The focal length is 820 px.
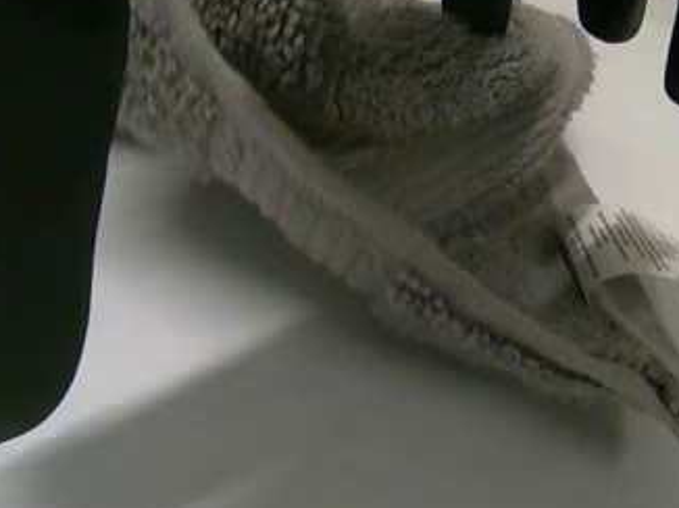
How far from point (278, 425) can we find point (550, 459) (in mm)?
90

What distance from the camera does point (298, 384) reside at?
0.274 metres

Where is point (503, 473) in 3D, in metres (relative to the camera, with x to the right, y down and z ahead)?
(0.052, 0.071, 0.255)

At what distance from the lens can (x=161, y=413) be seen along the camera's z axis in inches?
10.24

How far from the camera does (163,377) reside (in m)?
0.271

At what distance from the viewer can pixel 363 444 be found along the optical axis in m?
0.259

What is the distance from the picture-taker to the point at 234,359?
28.0cm

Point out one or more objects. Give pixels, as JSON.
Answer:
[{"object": "small white label", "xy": [642, 246]}]

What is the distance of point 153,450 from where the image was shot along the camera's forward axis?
250 millimetres

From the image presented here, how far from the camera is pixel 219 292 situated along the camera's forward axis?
0.303m

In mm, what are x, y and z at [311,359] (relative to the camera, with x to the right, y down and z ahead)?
(-9, 36, 284)

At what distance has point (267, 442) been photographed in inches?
10.06

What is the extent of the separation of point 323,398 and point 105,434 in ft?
0.221
